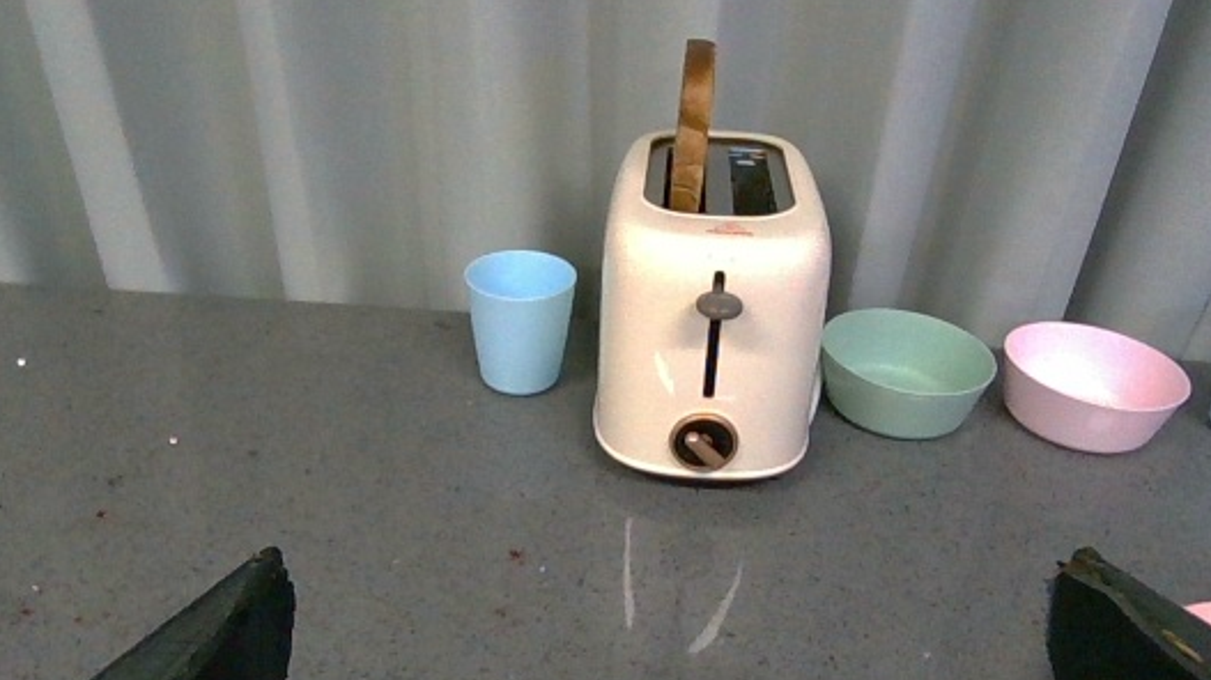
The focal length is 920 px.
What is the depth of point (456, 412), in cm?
64.2
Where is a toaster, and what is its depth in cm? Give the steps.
Location: (711, 290)
Endpoints: (602, 296), (824, 314)
Size in the image = √((824 - 602)² + (314 - 296)²) = 223 px
Physical size ≈ 12.6 cm
Distance from the camera = focal length · physical size / size in the image = 920 · 12.6 / 223 = 52.0 cm
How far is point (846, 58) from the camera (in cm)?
64.8
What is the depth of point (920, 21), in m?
0.60
